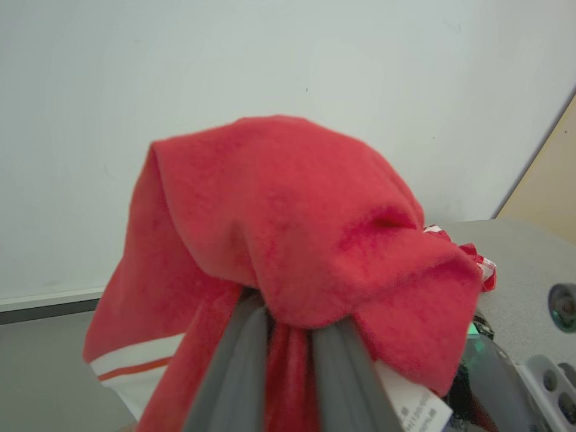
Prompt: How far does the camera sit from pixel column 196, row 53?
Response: 54.6 cm or so.

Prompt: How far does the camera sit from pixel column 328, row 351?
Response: 6.8 cm or so.

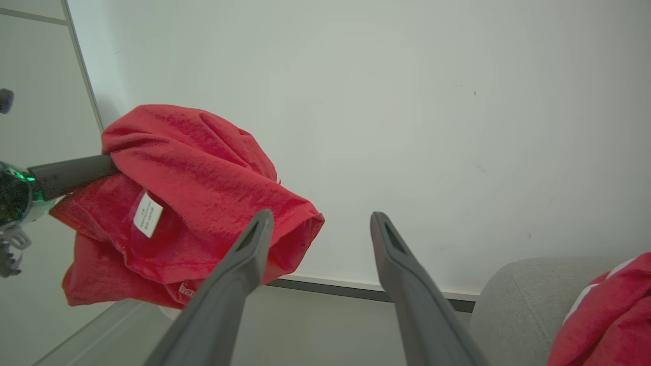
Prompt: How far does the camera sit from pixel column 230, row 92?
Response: 68.2 cm or so.

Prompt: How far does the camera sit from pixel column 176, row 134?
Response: 19.1 cm or so.

